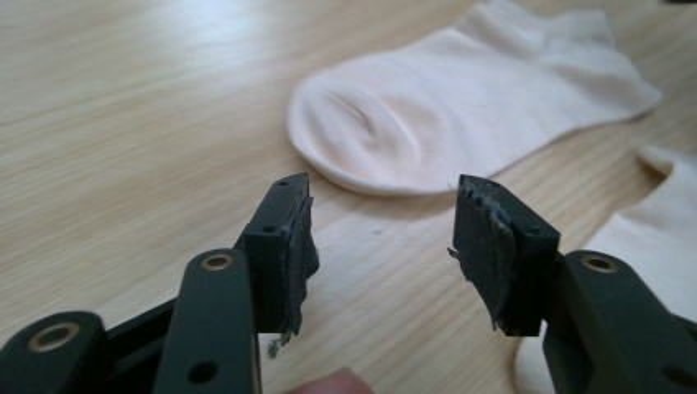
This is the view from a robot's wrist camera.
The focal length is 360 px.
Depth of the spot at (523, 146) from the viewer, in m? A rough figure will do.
It's about 0.17 metres away.
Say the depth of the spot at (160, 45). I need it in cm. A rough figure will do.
That's 18 centimetres.
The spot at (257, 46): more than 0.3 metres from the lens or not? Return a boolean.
False
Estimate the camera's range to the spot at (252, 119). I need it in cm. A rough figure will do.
Roughly 16 centimetres.
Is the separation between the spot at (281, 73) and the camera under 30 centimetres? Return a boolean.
True
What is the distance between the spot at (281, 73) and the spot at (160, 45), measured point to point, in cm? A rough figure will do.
roughly 6 centimetres
